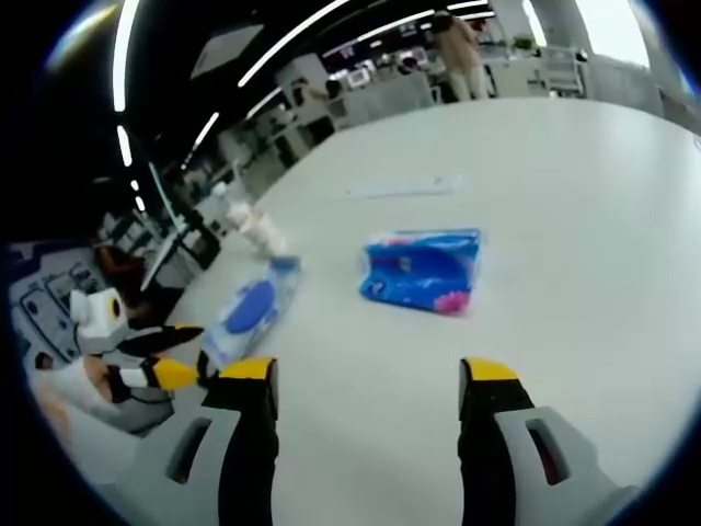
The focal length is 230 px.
more remote of the tissue packet seen at (422,269) and the wipes pack seen at (251,309) ... The wipes pack.
camera distance difference the spot at pixel (365,70) vs the spot at pixel (472,299) ... 2486 millimetres.
distance the tissue packet seen at (422,269) to the wipes pack seen at (251,309) ... 257 millimetres.
the spot at pixel (447,141) z distance from camera ... 465 millimetres.
closer: the spot at pixel (280,369) or the spot at pixel (489,132) ... The spot at pixel (280,369).
